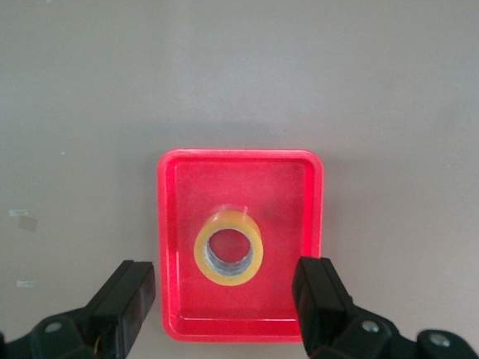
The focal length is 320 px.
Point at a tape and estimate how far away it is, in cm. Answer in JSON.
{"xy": [225, 274], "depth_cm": 51.7}
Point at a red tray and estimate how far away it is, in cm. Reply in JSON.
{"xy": [271, 184], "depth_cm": 54.0}
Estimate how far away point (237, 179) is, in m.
0.54
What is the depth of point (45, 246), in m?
0.56
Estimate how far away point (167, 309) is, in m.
0.54
